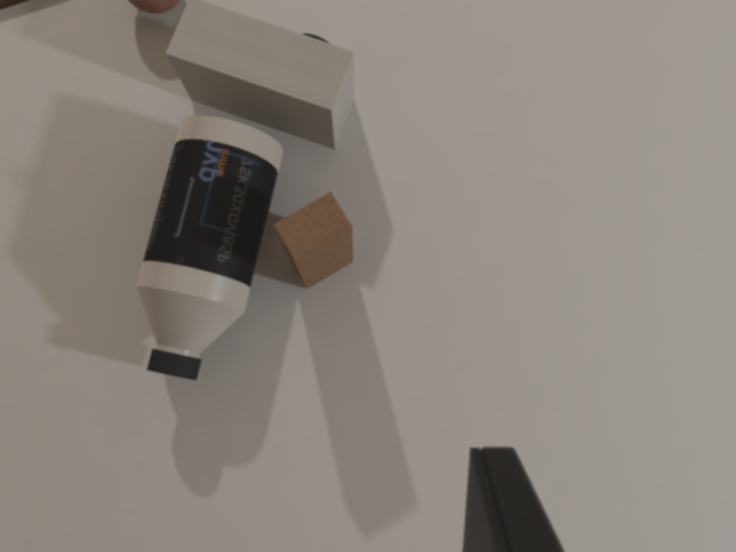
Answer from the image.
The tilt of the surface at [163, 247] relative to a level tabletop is 28°.
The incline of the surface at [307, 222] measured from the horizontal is 0°.
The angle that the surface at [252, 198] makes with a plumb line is 38°.
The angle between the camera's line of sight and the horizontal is 80°.
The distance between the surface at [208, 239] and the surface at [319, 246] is 3 in.
